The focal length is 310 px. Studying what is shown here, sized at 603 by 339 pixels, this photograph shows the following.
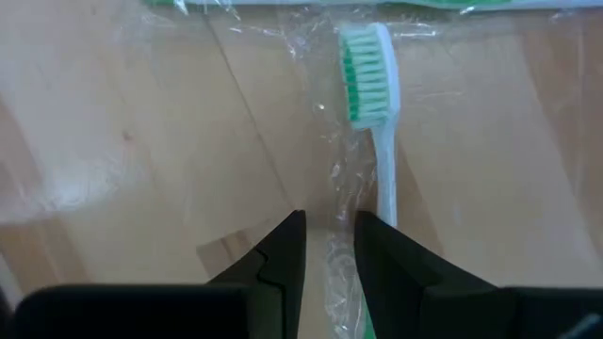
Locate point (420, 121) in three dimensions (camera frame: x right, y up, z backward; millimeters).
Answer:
(38, 16, -98)

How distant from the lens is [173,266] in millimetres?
121

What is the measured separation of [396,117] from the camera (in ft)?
0.310

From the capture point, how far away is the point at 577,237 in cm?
9.6

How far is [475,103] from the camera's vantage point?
0.095m

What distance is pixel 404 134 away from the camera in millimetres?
100

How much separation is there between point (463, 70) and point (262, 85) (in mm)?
64

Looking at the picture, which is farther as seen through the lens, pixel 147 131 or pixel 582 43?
pixel 147 131

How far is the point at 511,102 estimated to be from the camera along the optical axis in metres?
0.093

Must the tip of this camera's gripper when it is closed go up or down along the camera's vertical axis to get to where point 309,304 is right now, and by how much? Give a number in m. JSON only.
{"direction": "down", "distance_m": 0.031}

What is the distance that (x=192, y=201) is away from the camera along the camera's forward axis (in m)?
0.115

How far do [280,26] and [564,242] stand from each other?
0.115 meters

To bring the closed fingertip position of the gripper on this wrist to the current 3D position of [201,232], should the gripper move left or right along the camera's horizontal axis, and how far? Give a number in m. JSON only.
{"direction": "left", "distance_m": 0.049}

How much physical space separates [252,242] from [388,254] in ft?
0.189

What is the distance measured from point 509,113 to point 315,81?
61 millimetres

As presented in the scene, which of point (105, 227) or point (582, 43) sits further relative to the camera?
point (105, 227)

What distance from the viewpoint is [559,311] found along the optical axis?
35 millimetres

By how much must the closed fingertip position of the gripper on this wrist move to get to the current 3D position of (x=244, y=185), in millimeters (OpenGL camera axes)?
(-31, 14, -2)

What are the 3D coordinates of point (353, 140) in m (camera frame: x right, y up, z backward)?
(0.017, 0.010, -0.102)

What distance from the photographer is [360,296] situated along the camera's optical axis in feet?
0.363

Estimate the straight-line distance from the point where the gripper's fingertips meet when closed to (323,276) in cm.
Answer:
2.0

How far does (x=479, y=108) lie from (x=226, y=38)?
0.085 metres

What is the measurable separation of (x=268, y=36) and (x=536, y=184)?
0.321 ft

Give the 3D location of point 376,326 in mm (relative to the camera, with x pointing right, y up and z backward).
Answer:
(21, -43, -84)
